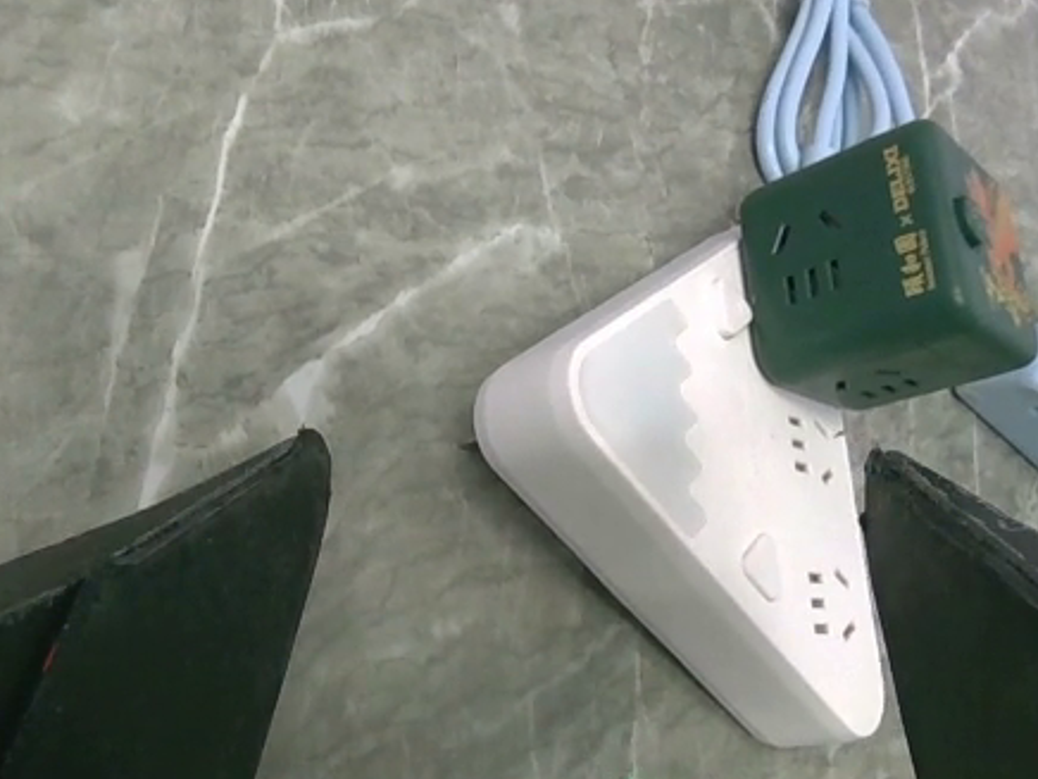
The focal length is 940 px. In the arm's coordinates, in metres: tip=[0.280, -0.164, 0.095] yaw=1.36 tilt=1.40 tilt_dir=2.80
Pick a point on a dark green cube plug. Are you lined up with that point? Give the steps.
Dark green cube plug: pixel (884, 277)
Going straight down, the gripper lands at: (381, 562)
Error right in the picture ≈ 0.080 m
Error up in the picture ≈ 0.066 m
Picture right, in the arm's axes = (cos(yaw), sin(yaw)) = (cos(1.36), sin(1.36)) = (0.209, 0.978)
Picture up, in the arm's axes = (-sin(yaw), cos(yaw)) = (-0.978, 0.209)
Move = error right × picture right + error up × picture up = 0.080 × (0.209, 0.978) + 0.066 × (-0.978, 0.209) = (-0.048, 0.092) m
Goal = tip + move = (0.280, -0.164) + (-0.048, 0.092) = (0.232, -0.072) m
Length of the move = √((-0.048)² + 0.092²) = 0.104 m
Lined up (within 0.02 m)? 0.104 ≥ 0.02, so no
